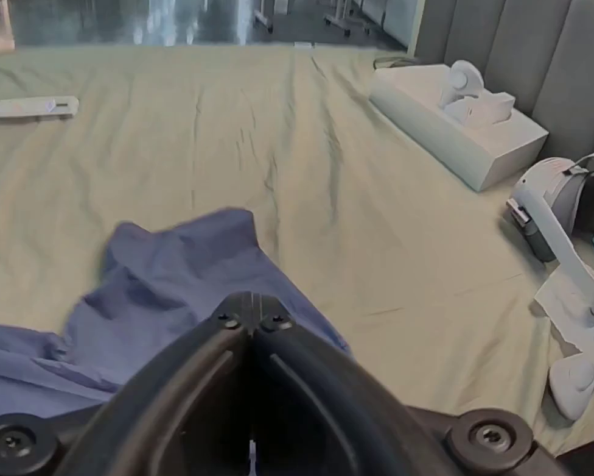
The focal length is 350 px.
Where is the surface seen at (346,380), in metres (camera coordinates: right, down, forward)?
(0.011, 0.031, 0.073)

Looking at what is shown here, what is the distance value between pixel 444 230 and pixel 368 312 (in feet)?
0.528

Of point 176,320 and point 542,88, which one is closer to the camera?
point 176,320

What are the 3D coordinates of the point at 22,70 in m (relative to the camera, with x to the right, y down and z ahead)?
(-0.613, -0.342, 0.541)

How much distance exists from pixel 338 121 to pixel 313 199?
201 millimetres

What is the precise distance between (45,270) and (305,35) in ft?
9.624

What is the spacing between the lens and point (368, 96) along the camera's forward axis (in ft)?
2.027

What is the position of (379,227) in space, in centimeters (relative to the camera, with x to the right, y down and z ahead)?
(9.3, -1.0, 39.0)

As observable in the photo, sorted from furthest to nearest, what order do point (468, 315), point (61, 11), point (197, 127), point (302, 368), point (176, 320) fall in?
point (61, 11)
point (197, 127)
point (468, 315)
point (176, 320)
point (302, 368)

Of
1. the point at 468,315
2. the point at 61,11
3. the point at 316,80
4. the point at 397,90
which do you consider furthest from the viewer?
the point at 61,11

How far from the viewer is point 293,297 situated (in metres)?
0.311

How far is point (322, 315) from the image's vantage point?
304mm

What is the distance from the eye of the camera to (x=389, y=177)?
45.5cm

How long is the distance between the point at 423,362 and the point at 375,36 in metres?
3.323

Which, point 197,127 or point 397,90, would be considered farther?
point 397,90

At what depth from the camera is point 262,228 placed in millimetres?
365

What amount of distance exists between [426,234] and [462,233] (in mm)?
52

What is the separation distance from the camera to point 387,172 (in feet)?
1.521

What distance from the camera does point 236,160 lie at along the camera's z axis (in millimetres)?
435

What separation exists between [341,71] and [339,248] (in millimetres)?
526

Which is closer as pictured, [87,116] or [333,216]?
[333,216]

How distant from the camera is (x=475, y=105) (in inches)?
19.12

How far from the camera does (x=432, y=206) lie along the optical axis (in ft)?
1.403
